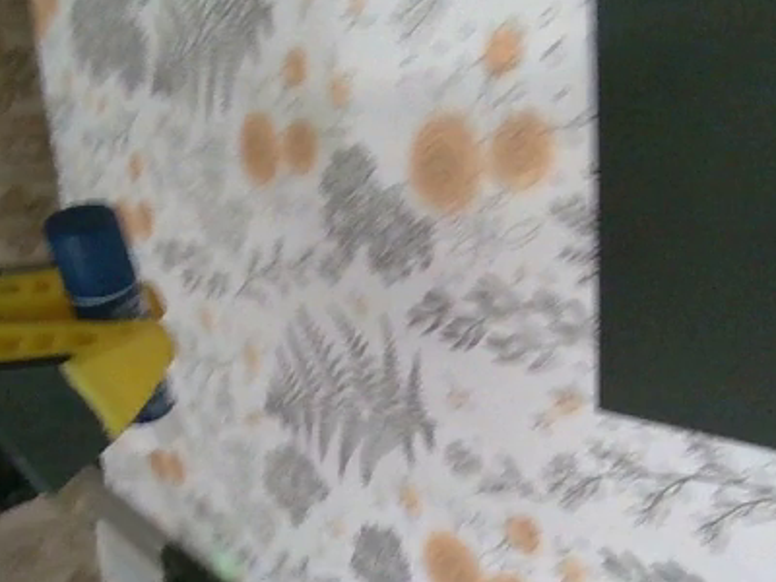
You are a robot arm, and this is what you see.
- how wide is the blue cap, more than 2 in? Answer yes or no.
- No.
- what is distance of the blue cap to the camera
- 9.5 in.
